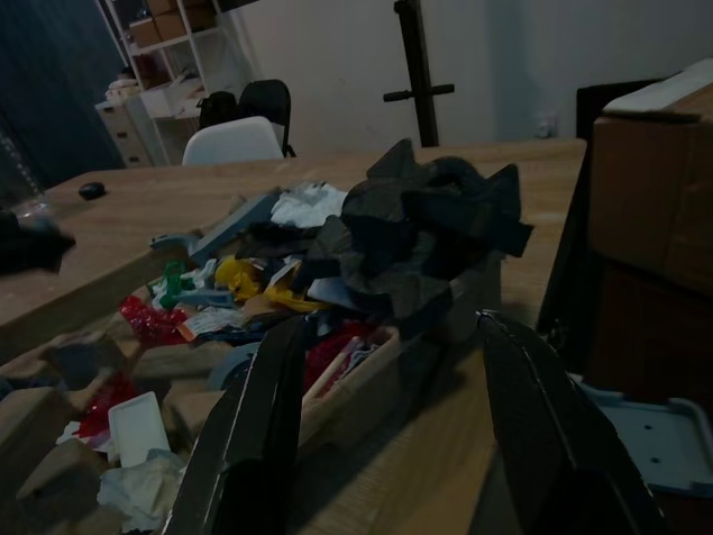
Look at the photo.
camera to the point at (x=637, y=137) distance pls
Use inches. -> 10.5
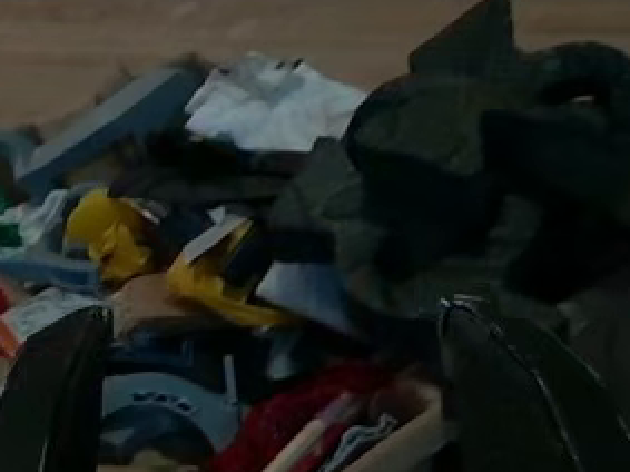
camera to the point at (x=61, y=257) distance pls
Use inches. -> 13.0
